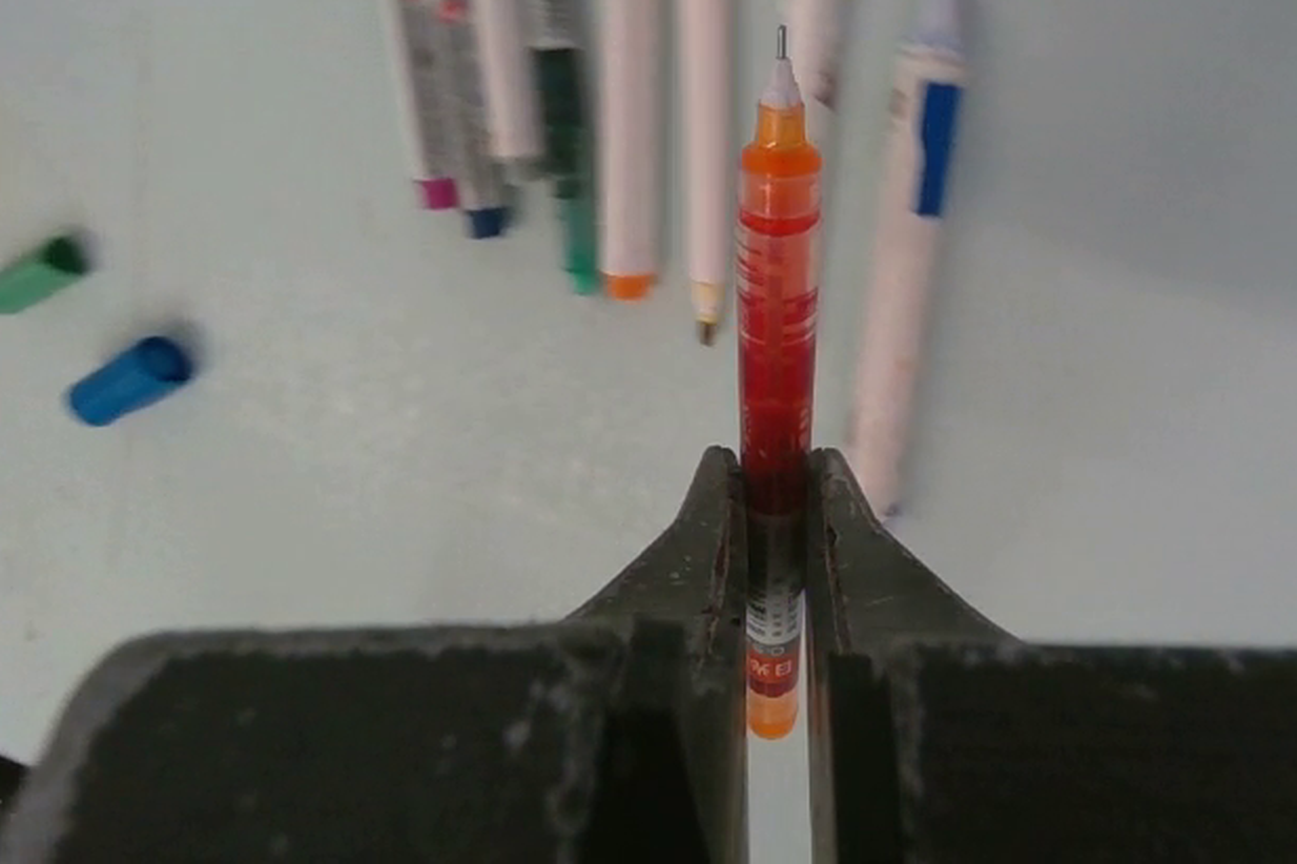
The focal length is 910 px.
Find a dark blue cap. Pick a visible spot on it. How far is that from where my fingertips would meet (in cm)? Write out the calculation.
Where the fingertips would meet: at (778, 469), depth ≈ 14.9 cm
Dark blue cap: at (148, 371), depth ≈ 24.4 cm
Forward = object depth − fingertip depth = 24.4 − 14.9 = 9.5 cm
Right of the fingertips ≈ -17.2 cm
Down from the fingertips ≈ -1.5 cm
Distance = √(forward² + right² + down²) = √(9.5² + (-17.2)² + (-1.5)²) = 19.7 cm
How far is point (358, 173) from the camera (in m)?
0.230
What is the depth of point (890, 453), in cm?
21.1
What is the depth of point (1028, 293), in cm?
20.8
